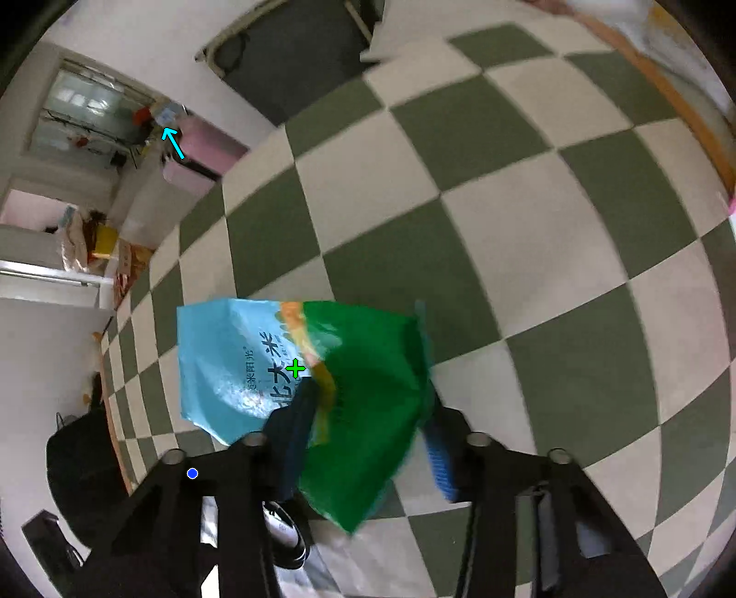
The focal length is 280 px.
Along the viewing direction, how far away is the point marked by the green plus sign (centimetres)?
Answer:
11.4 cm
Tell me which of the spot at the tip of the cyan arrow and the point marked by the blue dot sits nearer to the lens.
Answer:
The point marked by the blue dot
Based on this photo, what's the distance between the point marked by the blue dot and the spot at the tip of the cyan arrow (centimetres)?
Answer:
352.2 cm
